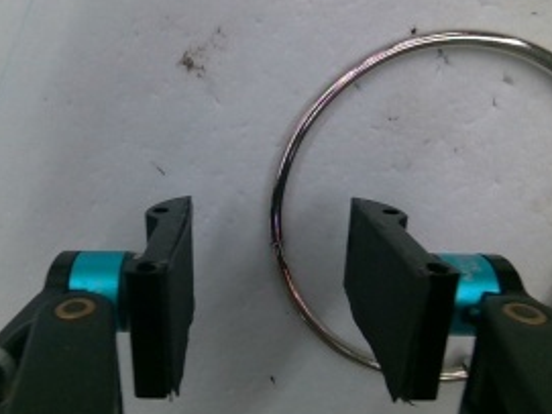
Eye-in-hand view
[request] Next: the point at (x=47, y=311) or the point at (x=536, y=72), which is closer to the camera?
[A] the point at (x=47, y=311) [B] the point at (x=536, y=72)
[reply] A
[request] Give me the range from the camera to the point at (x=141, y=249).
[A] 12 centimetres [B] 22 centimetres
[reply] A
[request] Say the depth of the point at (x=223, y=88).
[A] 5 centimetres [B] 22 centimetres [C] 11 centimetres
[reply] C
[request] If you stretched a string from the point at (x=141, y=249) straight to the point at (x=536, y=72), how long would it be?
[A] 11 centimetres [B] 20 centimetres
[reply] A
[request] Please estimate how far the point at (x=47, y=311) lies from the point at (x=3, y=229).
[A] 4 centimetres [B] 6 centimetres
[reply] B
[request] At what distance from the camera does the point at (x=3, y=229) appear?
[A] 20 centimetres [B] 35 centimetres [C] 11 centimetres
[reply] C
